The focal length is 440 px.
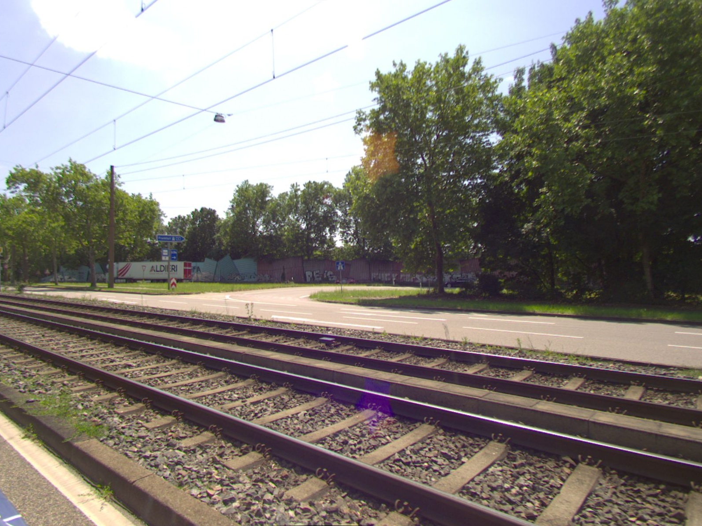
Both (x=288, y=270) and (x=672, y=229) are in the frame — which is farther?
(x=288, y=270)

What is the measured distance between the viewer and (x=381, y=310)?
62.3ft

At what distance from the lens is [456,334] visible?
1025 cm

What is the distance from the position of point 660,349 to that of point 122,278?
83055mm

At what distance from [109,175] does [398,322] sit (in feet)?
143

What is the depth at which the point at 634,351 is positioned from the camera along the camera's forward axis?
8.12 m

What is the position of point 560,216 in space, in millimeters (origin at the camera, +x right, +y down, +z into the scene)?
(10043, -2187, 21699)

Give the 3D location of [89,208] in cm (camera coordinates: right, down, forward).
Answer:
(-2952, -593, 4762)

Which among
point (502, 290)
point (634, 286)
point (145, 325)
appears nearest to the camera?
point (145, 325)

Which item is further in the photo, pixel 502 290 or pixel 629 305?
pixel 502 290

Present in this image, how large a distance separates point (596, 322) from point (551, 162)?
8.16 m

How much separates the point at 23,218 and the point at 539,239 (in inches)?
2166

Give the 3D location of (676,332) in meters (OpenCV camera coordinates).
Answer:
(8.06, 1.68, 11.39)

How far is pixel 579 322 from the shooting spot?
14.1 meters

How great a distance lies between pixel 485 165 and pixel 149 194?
36.5 meters

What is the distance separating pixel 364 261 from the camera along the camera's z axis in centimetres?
7305

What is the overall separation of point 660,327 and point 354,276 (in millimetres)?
60893

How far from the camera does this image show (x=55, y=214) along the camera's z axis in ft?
142

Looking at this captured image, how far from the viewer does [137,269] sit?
76657mm

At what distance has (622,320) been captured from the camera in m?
15.3

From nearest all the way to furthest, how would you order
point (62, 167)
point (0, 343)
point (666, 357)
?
1. point (666, 357)
2. point (0, 343)
3. point (62, 167)

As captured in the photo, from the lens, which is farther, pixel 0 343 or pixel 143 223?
pixel 143 223

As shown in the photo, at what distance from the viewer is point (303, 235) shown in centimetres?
7389
